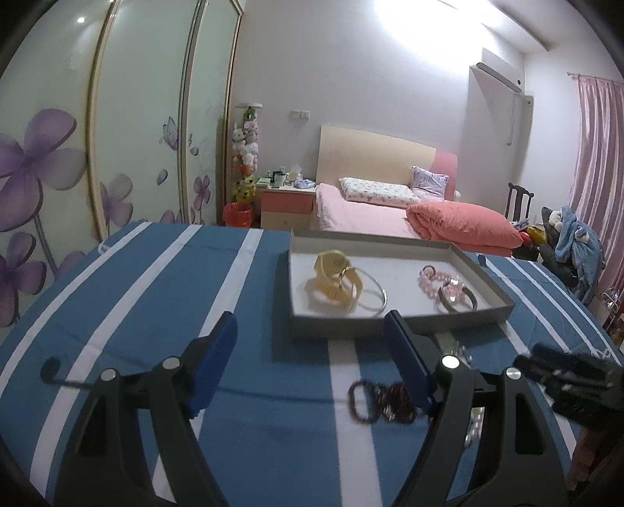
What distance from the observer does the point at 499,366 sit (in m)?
0.20

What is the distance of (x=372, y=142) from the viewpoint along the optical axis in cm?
203.5

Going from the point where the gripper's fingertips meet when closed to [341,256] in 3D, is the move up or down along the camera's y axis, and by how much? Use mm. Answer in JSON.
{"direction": "up", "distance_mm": 32}

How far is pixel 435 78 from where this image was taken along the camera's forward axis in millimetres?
1740

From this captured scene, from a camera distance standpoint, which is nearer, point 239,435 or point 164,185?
point 239,435

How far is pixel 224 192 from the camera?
2189mm

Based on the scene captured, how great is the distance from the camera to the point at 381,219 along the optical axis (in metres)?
1.56

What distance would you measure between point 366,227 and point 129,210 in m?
1.29

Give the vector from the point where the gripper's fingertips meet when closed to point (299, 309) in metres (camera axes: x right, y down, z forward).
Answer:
(-0.014, 0.029, 0.143)

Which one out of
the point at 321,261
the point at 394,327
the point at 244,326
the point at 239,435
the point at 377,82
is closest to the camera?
the point at 394,327

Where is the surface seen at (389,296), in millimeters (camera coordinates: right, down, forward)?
(107, 57, 313)

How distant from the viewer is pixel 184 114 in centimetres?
113.0

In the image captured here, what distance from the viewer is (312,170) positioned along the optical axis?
2201 mm

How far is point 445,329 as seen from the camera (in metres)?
0.25

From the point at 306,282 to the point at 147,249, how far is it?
29.0cm

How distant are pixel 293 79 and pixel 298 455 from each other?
2.43 metres

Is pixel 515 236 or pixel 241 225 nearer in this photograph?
pixel 515 236

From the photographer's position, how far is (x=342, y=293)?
27.5 centimetres

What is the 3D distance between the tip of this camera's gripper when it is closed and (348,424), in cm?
10.8

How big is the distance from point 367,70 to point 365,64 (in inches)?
2.82

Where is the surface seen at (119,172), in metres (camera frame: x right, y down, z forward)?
(-0.813, -0.350, 0.730)

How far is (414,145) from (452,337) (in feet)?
7.58

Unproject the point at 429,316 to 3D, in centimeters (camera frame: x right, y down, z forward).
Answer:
(12.8, 6.7, 23.2)

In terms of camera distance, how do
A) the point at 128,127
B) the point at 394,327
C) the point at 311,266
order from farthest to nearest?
1. the point at 128,127
2. the point at 311,266
3. the point at 394,327

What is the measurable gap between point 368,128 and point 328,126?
39.9 centimetres

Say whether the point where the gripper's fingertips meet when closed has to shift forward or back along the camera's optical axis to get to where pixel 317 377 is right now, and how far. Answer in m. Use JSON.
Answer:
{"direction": "forward", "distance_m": 0.065}
